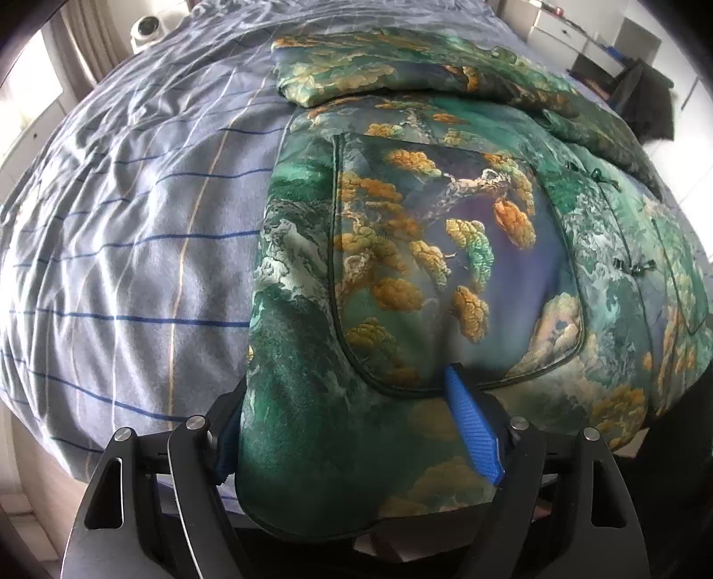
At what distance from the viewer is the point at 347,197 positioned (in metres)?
0.125

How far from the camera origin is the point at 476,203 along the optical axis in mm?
130

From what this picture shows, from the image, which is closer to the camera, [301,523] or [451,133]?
[301,523]

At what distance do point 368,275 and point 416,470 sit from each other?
0.087 meters

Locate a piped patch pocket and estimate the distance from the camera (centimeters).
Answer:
[445, 267], 11.9 centimeters

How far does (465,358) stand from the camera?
10.9 cm

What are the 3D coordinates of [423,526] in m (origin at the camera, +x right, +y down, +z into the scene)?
(0.032, 0.107, 0.090)

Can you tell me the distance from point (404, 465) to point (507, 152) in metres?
0.197

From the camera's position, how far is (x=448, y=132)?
0.154m

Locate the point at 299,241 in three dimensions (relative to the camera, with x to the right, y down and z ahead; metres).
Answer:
(-0.022, -0.022, 0.109)

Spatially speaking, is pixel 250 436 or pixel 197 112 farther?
pixel 197 112

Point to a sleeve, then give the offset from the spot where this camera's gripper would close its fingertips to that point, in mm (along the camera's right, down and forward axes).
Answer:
[379,71], offset (22, -226, 48)

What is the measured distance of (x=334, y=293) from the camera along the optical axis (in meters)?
0.107

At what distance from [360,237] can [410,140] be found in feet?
0.269

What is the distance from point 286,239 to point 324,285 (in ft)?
0.082

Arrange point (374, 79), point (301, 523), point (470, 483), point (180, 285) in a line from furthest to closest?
point (374, 79)
point (180, 285)
point (470, 483)
point (301, 523)

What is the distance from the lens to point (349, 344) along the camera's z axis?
103 millimetres

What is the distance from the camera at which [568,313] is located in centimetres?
11.2

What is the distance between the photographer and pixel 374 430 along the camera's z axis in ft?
0.327

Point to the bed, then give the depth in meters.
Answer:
[133, 245], 0.138 meters
